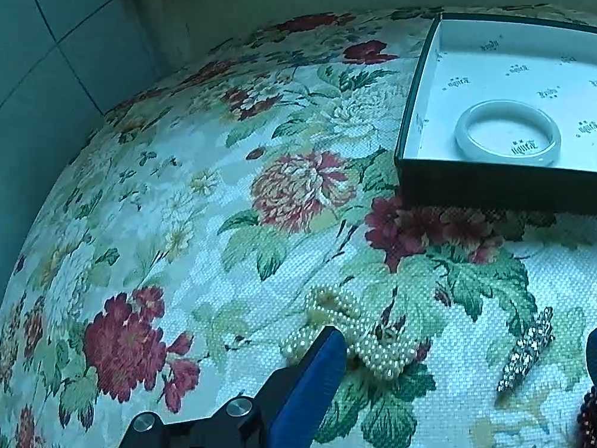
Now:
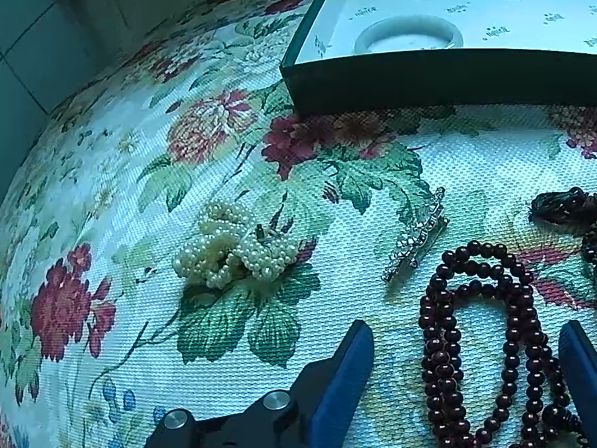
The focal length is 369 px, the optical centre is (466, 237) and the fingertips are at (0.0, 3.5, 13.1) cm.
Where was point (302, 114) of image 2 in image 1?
[406, 201]
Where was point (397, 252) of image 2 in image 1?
[512, 366]
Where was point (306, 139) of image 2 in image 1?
[413, 230]
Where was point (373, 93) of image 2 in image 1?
[482, 196]
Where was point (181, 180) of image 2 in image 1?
[274, 248]
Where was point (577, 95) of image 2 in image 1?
out of view
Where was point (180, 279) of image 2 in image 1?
[280, 358]
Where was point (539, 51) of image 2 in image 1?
out of view
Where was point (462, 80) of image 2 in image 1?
[566, 194]
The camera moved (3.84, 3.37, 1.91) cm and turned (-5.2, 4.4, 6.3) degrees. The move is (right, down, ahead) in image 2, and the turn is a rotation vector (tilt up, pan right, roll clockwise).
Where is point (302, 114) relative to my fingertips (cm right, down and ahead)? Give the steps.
Match in image 1: (406, 201)
Lens distortion: too large to triangulate
Depth ≈ 18.0 cm
Right of the camera ≈ -9.0 cm
Down from the camera ≈ -6.7 cm
Offset = (right, down, depth) − fingertips = (-9.0, -6.7, 18.0) − (0.0, 3.5, 13.1) = (-9.0, -10.2, 4.9) cm
Between the fingers? no
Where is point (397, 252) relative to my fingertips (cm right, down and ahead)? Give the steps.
Match in image 1: (512, 366)
Lens distortion: small
Corrected for the turn = (512, 366) rotated by (5.2, -4.4, -6.3) degrees = (494, 325)
Shift in x = 494 − 397 = 97 px
Pixels from centre = 494 − 466 = 28 px
Depth = (focal length × move right − pixels from centre × move ahead) ÷ shift = (369 × 3.84 − 28 × 1.91) ÷ 97 = (1416.96 − 53.48) ÷ 97 = 1363.48 ÷ 97 = 14.1 cm
Right of the camera = (x − centre x) × depth ÷ focal length = (397 − 466) × 14.1 ÷ 369 = -2.6 cm
Down from the camera = (y − centre y) × depth ÷ focal length = (252 − 237) × 14.1 ÷ 369 = 0.6 cm
Offset = (right, down, depth) − fingertips = (-2.6, 0.6, 14.1) − (0.0, 3.5, 13.1) = (-2.6, -2.9, 1.0) cm
Between the fingers? no
